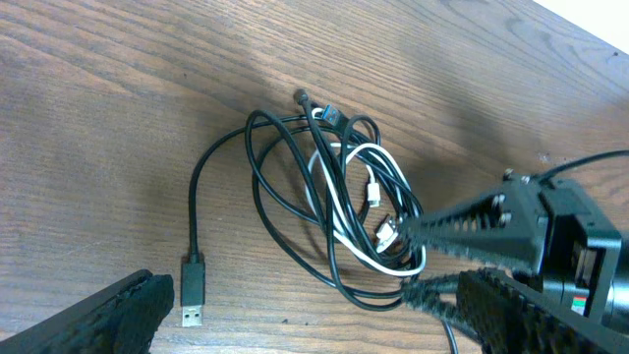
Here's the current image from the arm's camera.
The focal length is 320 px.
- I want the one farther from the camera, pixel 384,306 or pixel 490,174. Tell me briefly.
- Between pixel 384,306 and pixel 490,174, the object deeper in the scene is pixel 490,174.
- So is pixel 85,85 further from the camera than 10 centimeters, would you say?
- yes
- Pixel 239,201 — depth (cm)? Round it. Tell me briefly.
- Relative to the camera, pixel 239,201 sits at a depth of 24 centimeters.
